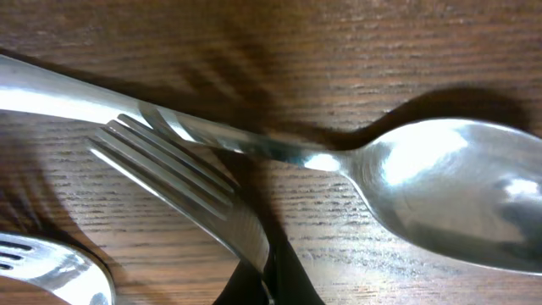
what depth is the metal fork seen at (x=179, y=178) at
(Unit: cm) Around 7.9 cm
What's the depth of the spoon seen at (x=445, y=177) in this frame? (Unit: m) Around 0.078 m
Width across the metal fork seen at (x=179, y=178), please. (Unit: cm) Around 1.6 cm
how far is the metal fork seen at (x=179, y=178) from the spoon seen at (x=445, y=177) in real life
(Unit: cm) Around 7.6 cm
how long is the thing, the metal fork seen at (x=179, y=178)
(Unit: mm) Around 61 mm
